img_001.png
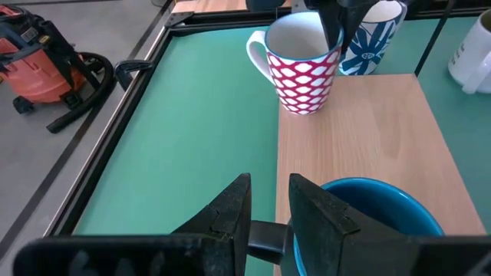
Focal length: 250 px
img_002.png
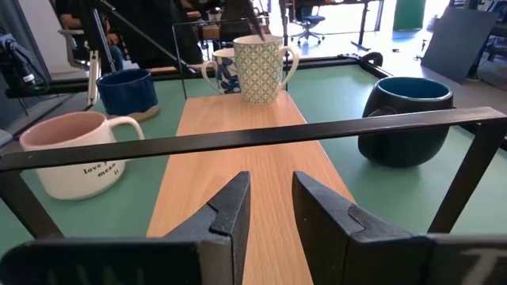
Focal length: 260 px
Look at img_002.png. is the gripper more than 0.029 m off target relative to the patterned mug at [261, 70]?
Nope.
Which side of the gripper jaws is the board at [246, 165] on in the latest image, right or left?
Left.
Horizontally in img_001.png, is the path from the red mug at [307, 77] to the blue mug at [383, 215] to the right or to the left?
Right.
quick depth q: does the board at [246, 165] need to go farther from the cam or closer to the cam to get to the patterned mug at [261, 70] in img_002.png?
Farther.
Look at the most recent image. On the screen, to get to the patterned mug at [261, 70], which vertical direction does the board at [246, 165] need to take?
Up.
